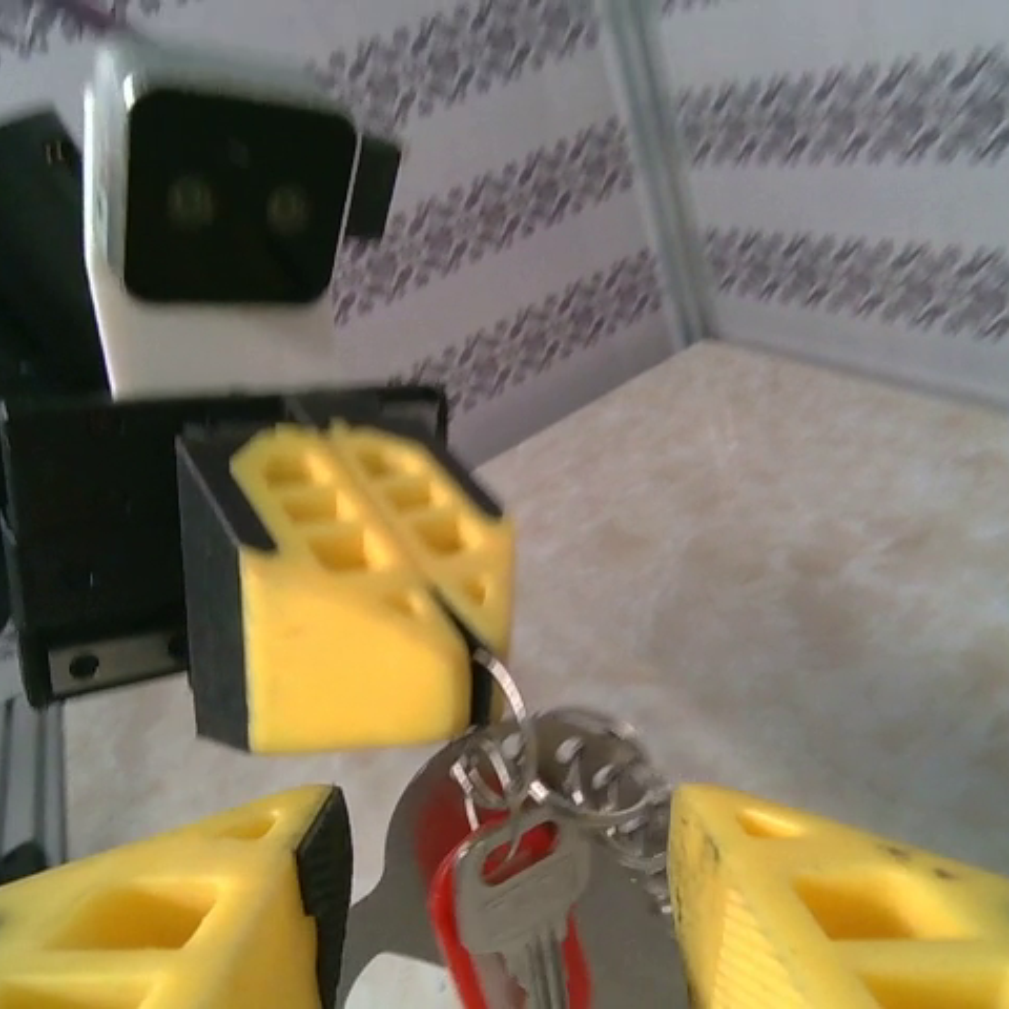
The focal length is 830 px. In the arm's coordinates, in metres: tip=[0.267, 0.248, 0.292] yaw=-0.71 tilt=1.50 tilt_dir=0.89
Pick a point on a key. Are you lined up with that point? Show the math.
Key: pixel (507, 909)
Going straight down, the gripper lands: below the picture
Gap right in the picture ≈ -0.011 m
Gap up in the picture ≈ 0.013 m
Picture right, in the arm's axes = (cos(yaw), sin(yaw)) = (cos(-0.71), sin(-0.71)) = (0.758, -0.652)
Picture up, in the arm's axes = (-sin(yaw), cos(yaw)) = (0.652, 0.758)
Move = gap right * picture right + gap up * picture up = -0.011 * (0.758, -0.652) + 0.013 * (0.652, 0.758) = (0.000, 0.017) m
New position = tip + move = (0.267, 0.248) + (0.000, 0.017) = (0.267, 0.265) m
Length of the move = sqrt(0.000^2 + 0.017^2) = 0.017 m
Lined up (within 0.02 m)? 0.017 < 0.02, so yes
